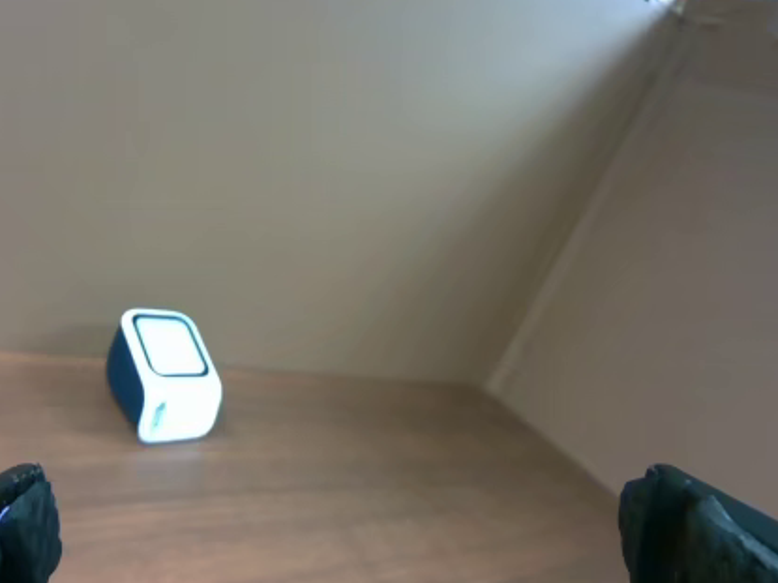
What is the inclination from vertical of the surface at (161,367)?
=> 72°
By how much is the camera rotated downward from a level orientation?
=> 14°
